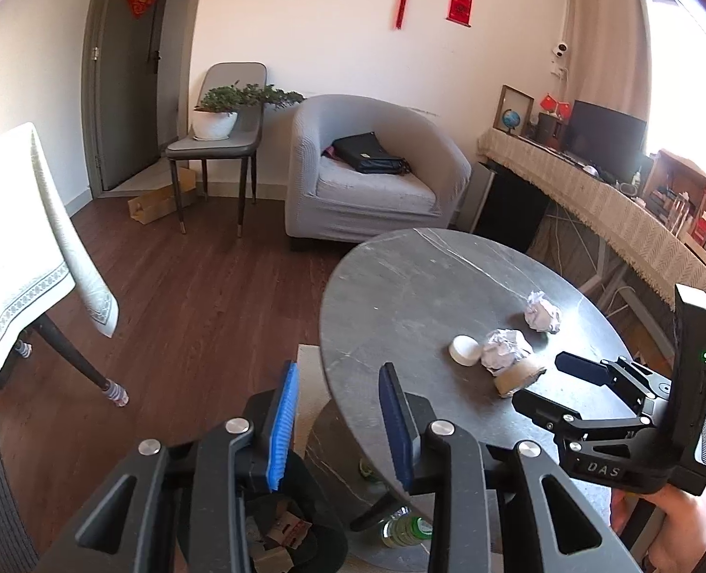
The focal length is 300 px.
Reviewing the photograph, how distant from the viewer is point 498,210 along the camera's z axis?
152.5cm

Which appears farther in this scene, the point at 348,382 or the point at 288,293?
the point at 288,293

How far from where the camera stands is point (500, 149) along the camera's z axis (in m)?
1.39

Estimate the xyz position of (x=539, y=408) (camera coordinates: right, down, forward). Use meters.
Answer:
(0.122, 0.077, 0.154)

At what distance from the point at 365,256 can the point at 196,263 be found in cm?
99.6

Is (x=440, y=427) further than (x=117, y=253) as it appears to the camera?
No

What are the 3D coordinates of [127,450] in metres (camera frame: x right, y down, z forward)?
(-0.555, 0.408, 0.498)

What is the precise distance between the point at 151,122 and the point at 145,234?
1.53m

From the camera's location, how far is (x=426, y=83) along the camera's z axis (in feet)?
4.36

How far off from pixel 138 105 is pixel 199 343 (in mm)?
2230

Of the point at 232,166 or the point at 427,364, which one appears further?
the point at 232,166

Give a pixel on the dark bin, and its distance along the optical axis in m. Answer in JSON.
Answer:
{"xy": [300, 546], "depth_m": 0.431}

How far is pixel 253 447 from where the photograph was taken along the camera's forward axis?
74 mm

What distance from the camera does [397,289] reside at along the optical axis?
1.094 ft

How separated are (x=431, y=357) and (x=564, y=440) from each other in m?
0.15

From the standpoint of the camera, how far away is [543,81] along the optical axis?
125.0 cm

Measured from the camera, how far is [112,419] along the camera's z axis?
0.54 m

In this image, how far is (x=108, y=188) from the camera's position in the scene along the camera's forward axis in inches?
62.52
